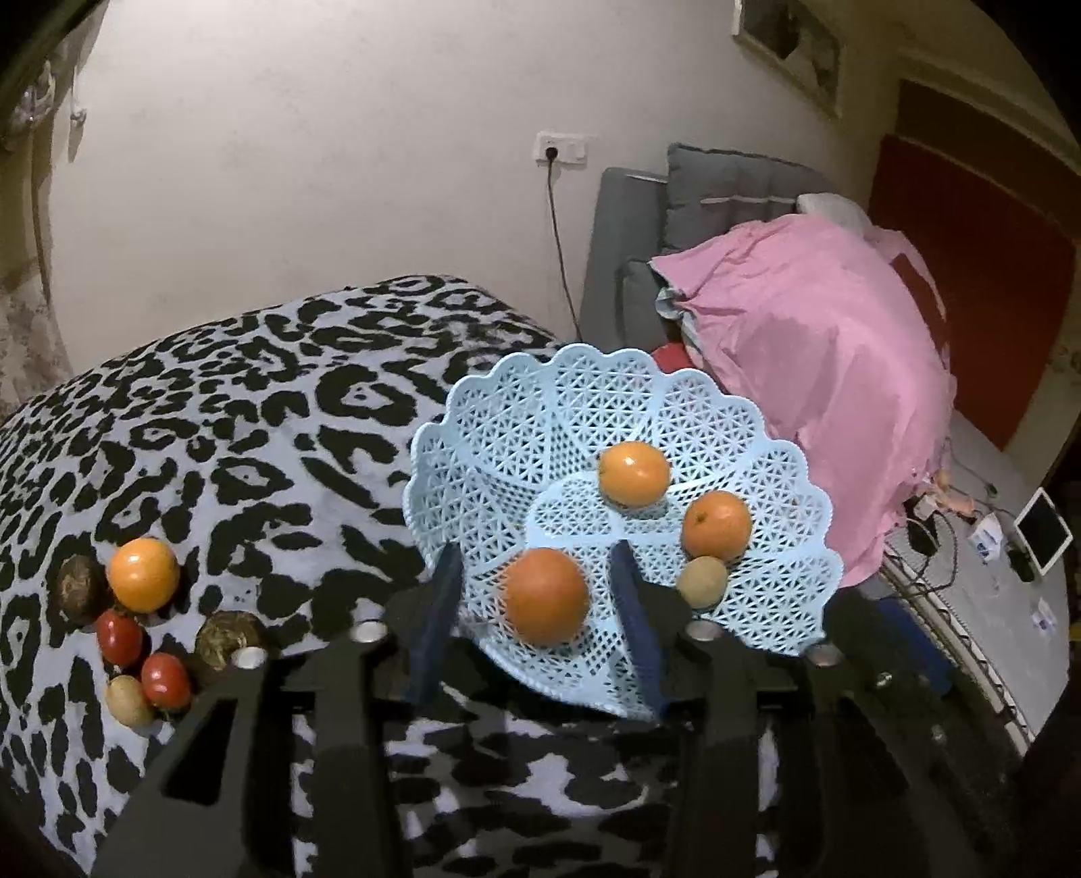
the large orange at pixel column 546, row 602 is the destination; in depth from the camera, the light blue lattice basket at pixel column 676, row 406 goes closer
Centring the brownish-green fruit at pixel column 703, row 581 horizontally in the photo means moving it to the left.
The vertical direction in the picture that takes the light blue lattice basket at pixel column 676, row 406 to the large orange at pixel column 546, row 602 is down.
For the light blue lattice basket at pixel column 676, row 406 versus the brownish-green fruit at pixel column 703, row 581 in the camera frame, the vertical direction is up.
